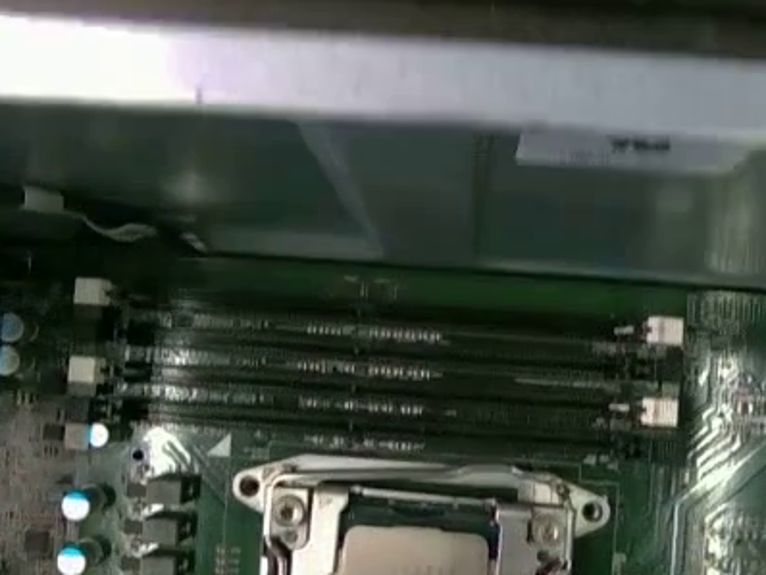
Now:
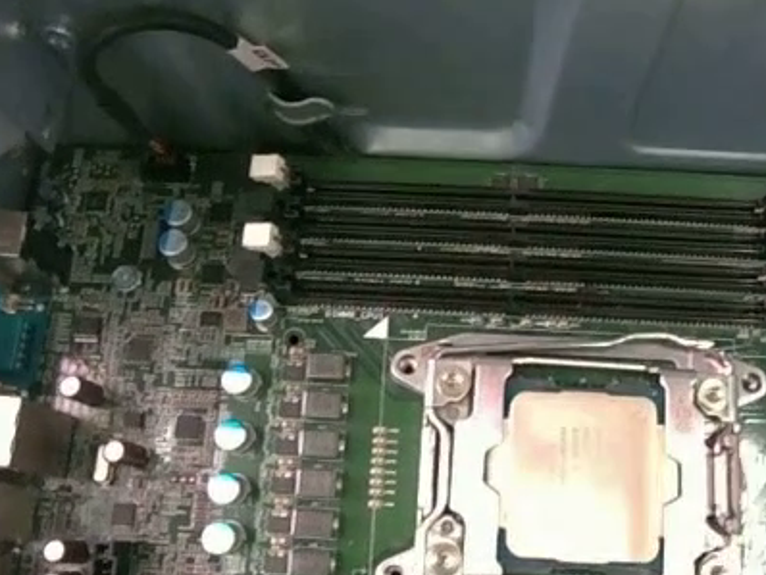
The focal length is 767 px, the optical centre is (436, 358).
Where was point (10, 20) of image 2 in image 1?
out of view
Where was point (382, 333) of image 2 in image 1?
[225, 451]
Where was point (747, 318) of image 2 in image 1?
[596, 444]
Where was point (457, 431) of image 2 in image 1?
[293, 558]
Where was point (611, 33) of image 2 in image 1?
[418, 216]
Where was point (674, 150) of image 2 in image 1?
[531, 266]
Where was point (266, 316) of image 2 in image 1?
[103, 442]
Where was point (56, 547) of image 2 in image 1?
out of view
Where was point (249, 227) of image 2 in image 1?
[74, 361]
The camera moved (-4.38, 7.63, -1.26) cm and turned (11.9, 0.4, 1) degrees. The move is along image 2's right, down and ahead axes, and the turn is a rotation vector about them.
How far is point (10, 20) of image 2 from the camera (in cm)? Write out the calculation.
Match in image 1: out of view, so can't triangulate
Depth by eye ≈ 16.3 cm
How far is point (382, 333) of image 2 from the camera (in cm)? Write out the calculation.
Match in image 1: (225, 451)
Lens distortion: small
Without the rotation = (225, 451) rotated by (-11.9, -0.4, -1) degrees = (212, 624)
Shift in y = 624 - 333 = 291 px
Pixels from centre = 624 - 358 = 266 px
Depth = (focal length × move down - pixels from centre × move ahead) / shift = (767 × 7.63 - 266 × (-1.26)) / 291 = (5852.21 - (-335.16)) / 291 = 6187.37 / 291 = 21.3 cm
